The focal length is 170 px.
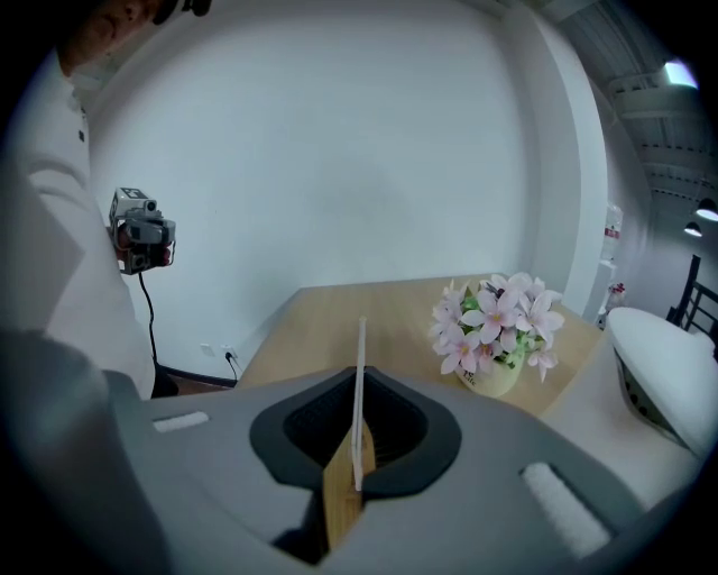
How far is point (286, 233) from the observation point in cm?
62.7

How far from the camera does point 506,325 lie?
140 millimetres

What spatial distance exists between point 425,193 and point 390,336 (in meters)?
0.548

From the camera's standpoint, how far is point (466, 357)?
169 millimetres

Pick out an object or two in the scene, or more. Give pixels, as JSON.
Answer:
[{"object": "card", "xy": [360, 386]}]

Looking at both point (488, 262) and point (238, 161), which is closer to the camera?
point (238, 161)

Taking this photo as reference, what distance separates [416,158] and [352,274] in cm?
52.5

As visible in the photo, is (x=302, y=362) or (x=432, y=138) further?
(x=432, y=138)

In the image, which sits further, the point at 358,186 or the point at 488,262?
the point at 488,262

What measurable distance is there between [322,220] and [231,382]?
1.302 meters

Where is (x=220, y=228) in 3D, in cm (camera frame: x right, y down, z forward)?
(-61.6, -24.9, 59.9)

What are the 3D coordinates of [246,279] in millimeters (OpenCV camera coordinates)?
(-522, -28, 688)

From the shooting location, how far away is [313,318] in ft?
1.603

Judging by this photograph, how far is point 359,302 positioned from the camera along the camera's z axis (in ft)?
1.826

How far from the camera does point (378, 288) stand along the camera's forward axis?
65.0cm

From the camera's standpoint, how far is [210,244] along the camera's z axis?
619 millimetres

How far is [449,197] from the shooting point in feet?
1.948

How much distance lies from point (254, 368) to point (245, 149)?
779 millimetres
